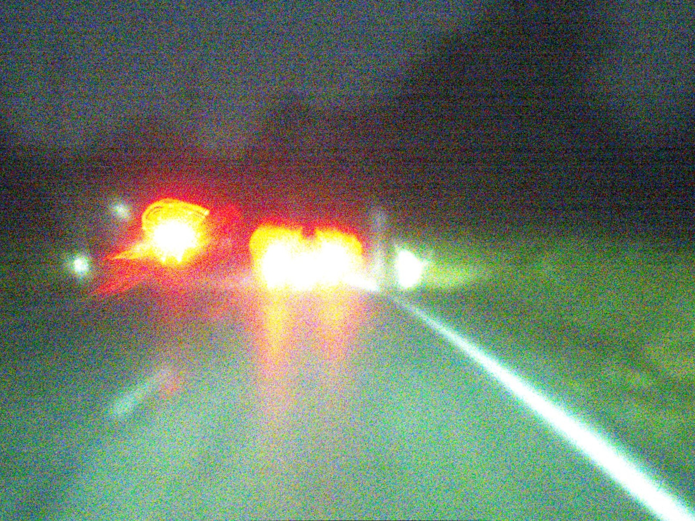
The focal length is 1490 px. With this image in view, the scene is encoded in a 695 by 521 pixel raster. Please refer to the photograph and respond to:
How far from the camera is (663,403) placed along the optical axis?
1379cm

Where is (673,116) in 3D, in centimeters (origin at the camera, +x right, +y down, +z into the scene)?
(783, -343, 3571)

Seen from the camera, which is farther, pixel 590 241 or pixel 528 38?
pixel 528 38

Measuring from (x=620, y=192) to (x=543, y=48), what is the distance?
329 inches

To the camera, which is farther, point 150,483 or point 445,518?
point 150,483

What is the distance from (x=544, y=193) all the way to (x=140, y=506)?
4089 centimetres

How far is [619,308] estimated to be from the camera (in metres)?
30.2

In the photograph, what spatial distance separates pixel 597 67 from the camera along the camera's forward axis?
46.7 meters

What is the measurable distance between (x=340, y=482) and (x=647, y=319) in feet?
63.2

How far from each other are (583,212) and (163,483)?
1501 inches

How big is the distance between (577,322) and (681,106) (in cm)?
904

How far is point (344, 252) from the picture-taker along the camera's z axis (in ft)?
108

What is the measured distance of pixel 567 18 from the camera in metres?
45.3

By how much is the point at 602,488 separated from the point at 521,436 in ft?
7.59

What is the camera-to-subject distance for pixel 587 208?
1836 inches

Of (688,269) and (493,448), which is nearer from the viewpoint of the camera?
(493,448)

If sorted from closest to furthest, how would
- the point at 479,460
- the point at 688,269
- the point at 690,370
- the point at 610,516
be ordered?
1. the point at 610,516
2. the point at 479,460
3. the point at 690,370
4. the point at 688,269

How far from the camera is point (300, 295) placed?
107 feet

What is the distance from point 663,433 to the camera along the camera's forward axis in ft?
37.9

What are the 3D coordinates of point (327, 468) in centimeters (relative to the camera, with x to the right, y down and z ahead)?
(-13, 133, 959)

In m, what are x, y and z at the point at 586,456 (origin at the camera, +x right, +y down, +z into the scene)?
(1.62, 1.32, 10.07)

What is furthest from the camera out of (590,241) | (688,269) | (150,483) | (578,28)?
(578,28)

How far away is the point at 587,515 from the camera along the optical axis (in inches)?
317
